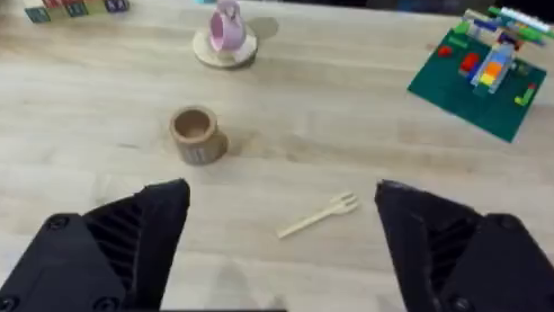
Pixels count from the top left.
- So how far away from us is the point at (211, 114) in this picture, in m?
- It's roughly 0.515 metres from the lens.
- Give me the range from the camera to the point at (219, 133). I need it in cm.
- Somewhere near 52.2 centimetres.
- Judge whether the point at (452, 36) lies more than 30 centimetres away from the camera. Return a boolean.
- true
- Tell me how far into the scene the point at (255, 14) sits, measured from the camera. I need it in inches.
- Looks like 27.2 inches.
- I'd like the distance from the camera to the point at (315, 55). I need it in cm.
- About 64.4 centimetres from the camera.
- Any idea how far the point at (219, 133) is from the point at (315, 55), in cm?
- Approximately 22.2 centimetres.
